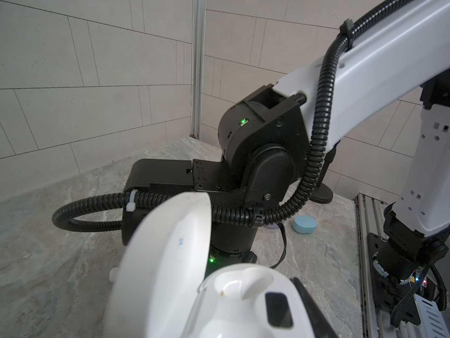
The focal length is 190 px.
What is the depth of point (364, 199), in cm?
65.7
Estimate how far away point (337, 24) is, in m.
0.542
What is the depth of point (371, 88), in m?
0.144
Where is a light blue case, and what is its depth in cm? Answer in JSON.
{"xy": [305, 224], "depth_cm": 46.3}
